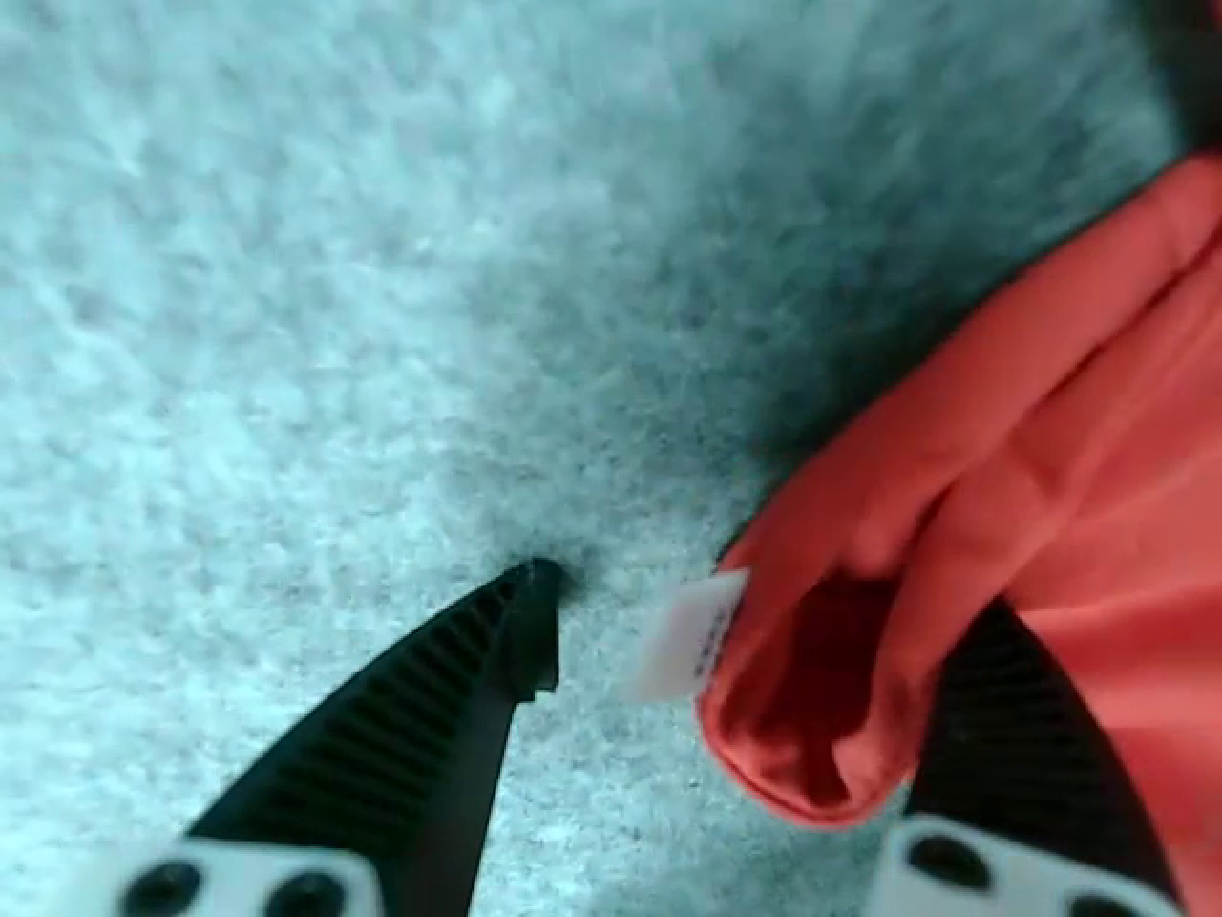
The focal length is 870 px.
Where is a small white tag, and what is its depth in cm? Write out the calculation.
Position in the image: (684, 635)
Edge pixels: (658, 621), (719, 649)
Span in the image = sqrt((719 - 658)**2 + (649 - 621)**2) = 67 px
Actual span ~ 1.1 cm
Depth = focal length * actual span / span in the image = 870 * 1.1 / 67 = 14.3 cm
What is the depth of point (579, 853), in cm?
18.4
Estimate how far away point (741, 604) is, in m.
0.133
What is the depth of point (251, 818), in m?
0.082
